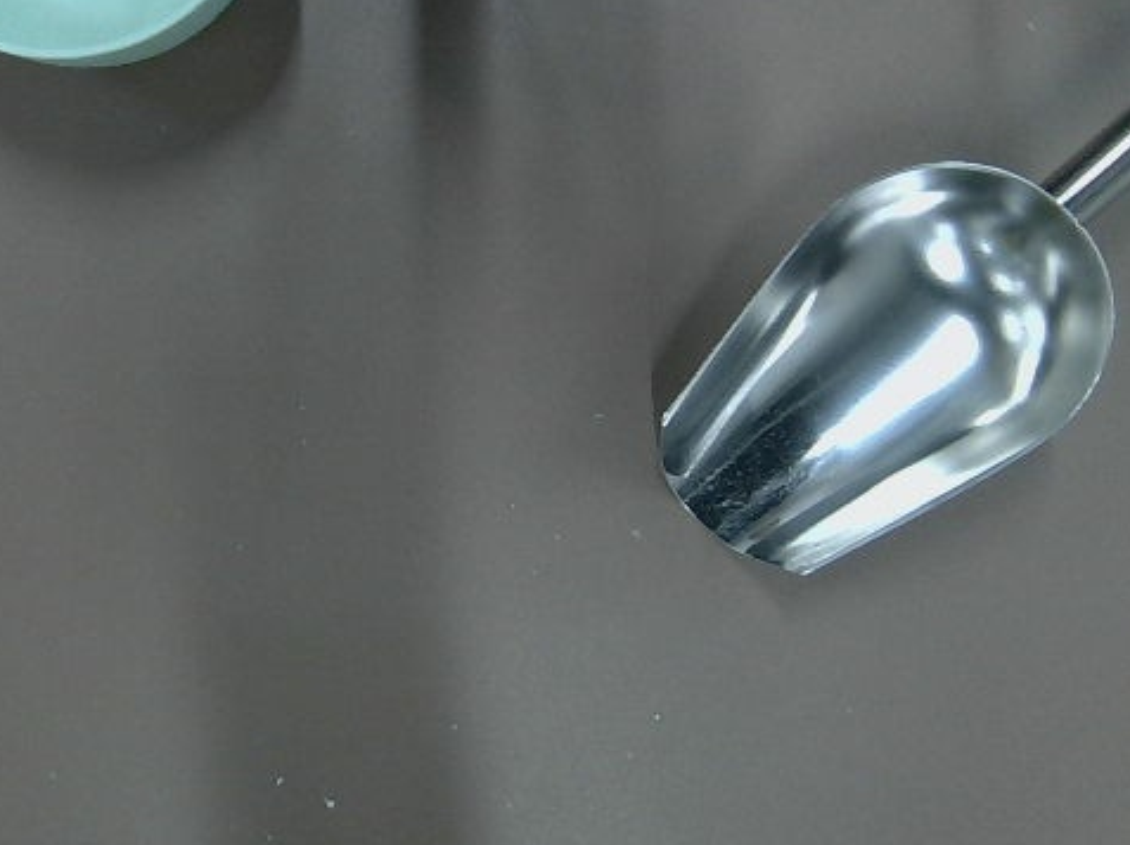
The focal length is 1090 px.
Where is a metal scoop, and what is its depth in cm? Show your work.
Position in the image: (929, 334)
Opposite edges: (883, 181), (1031, 449)
Size in pixels = √((1031 - 883)² + (449 - 181)²) = 306 px
Real size ≈ 9.6 cm
Distance = focal length × real size / size in pixels = 1090 × 9.6 / 306 = 34.2 cm
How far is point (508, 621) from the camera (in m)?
0.382
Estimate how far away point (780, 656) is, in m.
0.375
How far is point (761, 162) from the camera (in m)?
0.388
